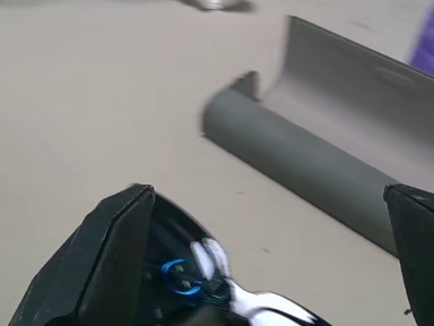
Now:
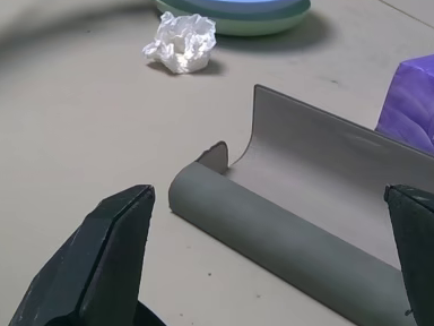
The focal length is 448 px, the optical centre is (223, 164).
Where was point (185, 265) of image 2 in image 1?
[216, 183]
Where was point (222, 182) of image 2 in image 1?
[253, 108]
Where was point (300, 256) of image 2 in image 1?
[327, 178]
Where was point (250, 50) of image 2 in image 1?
out of view
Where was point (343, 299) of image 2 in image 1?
[365, 220]
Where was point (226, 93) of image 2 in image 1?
[256, 30]
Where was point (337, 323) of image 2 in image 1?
[358, 242]
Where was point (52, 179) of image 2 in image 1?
[88, 99]
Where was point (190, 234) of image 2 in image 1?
[220, 157]
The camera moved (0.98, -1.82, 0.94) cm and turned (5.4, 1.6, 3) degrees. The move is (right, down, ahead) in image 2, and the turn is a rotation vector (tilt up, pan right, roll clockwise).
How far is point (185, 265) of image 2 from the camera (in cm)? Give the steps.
Same point in image 1: (216, 183)
Lens distortion: small
Corrected for the turn = (216, 183) rotated by (-5.4, -1.6, -3) degrees = (205, 226)
Disparity in y = 226 − 265 = -39 px
Pixels from centre = 226 − 164 = 62 px
Depth = (focal length × move down − pixels from centre × move ahead) ÷ disparity = (448 × (-1.82) − 62 × 0.94) ÷ (-39) = (-815.36 − 58.28) ÷ (-39) = -873.64 ÷ (-39) = 22.4 cm
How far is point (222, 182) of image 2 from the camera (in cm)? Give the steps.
Same point in image 1: (253, 108)
Lens distortion: small
Corrected for the turn = (253, 108) rotated by (-5.4, -1.6, -3) degrees = (238, 149)
Disparity in y = 149 − 182 = -33 px
Pixels from centre = 149 − 164 = -15 px
Depth = (focal length × move down − pixels from centre × move ahead) ÷ disparity = (448 × (-1.82) − (-15) × 0.94) ÷ (-33) = (-815.36 − (-14.1)) ÷ (-33) = -801.26 ÷ (-33) = 24.3 cm
